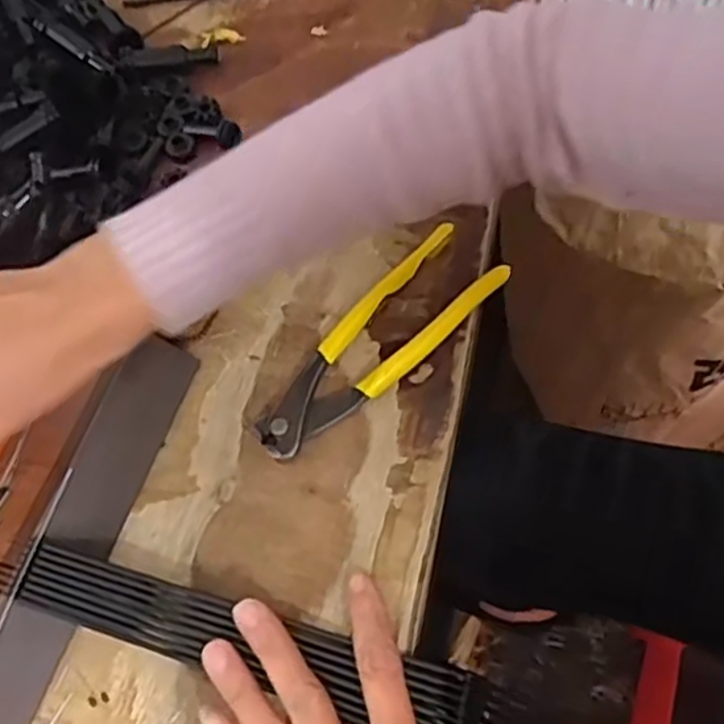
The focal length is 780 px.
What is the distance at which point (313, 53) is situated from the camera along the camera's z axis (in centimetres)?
53.5

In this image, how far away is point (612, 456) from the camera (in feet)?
1.596

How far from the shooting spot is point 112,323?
330 millimetres

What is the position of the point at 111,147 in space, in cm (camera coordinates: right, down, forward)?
(-16.5, -14.2, 51.3)

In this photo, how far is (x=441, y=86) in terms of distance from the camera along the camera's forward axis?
0.343 m

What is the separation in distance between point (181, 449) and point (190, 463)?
0.011 metres

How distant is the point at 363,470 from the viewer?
41.1 centimetres

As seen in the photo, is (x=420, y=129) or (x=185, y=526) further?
(x=185, y=526)

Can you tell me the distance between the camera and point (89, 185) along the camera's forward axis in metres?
0.496

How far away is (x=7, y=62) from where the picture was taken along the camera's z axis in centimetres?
54.8

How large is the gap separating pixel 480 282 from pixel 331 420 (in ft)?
0.367

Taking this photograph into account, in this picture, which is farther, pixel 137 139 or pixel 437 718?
pixel 137 139

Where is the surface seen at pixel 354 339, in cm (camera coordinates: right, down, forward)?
(-0.4, -1.3, 44.1)

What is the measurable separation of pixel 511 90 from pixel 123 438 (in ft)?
0.868

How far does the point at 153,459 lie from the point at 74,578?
73mm

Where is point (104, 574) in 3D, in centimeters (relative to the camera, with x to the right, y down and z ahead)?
(-12.4, 10.2, 38.1)

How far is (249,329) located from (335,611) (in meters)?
0.166

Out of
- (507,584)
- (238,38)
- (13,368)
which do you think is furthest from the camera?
(238,38)

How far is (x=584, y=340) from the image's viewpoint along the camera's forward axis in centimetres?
79.8

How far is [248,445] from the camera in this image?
42.6 centimetres

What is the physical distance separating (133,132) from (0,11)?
0.155 metres

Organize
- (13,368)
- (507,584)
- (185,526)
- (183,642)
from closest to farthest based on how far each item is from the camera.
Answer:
(13,368)
(183,642)
(185,526)
(507,584)

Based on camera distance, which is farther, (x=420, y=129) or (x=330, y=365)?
(x=330, y=365)
